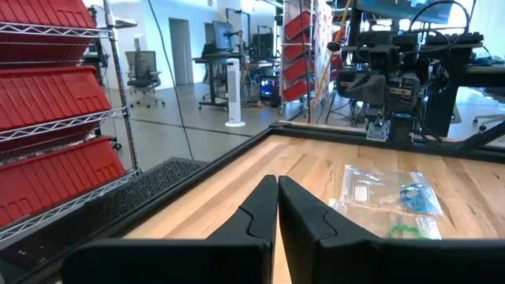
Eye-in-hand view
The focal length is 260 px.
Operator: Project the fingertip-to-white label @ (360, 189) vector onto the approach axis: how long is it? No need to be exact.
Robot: 13 inches
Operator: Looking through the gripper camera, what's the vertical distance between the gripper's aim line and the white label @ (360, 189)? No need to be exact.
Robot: 8 inches down
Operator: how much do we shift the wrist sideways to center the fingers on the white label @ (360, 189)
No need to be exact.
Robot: 7 inches right
